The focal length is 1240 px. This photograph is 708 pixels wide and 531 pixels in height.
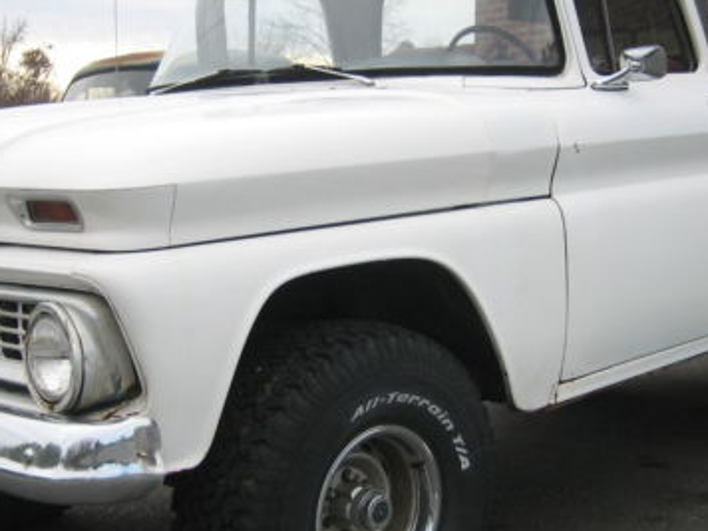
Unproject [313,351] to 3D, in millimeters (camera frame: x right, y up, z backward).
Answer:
(-92, -193, -2800)

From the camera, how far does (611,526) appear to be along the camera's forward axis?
4.06m

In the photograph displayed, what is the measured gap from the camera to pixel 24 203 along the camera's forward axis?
2.61 metres

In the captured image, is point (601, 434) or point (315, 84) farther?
point (601, 434)

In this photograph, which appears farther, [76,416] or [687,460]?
[687,460]

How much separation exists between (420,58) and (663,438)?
7.50ft

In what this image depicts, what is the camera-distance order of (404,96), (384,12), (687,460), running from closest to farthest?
1. (404,96)
2. (384,12)
3. (687,460)

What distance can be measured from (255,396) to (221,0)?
78.4 inches

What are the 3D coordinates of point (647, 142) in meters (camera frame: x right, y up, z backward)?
(0.86, 0.36, -3.65)

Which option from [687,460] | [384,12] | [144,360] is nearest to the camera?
[144,360]

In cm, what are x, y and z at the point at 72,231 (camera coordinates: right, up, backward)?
(-57, 7, -255)

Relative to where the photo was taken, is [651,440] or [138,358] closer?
[138,358]

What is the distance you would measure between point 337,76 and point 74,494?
1664mm

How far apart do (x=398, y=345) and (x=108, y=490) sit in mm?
810

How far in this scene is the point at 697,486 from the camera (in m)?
4.49

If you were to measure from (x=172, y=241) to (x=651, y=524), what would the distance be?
222 cm

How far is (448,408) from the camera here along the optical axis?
3.01 meters

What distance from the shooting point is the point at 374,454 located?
9.99ft

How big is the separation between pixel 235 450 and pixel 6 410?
49 centimetres

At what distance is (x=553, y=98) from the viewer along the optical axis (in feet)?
11.4

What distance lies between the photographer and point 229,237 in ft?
8.63

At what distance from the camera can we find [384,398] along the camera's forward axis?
2.85 metres

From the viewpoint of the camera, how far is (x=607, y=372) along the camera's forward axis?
353 centimetres
